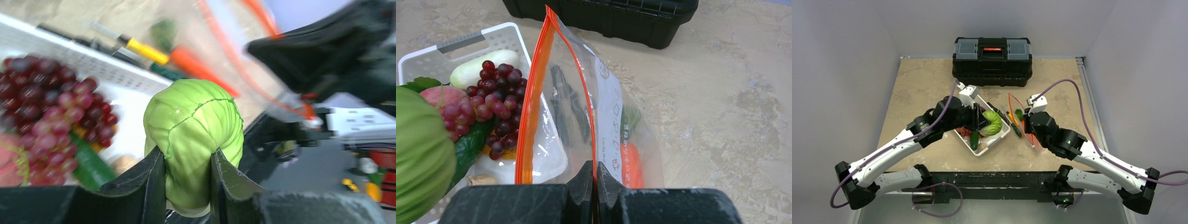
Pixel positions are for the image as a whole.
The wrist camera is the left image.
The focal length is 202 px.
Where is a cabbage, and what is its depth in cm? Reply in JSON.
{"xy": [193, 126], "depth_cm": 11.4}
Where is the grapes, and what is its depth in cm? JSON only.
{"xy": [42, 112], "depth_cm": 25.3}
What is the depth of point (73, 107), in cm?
24.5
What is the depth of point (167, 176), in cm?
12.2
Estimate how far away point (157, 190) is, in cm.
10.6
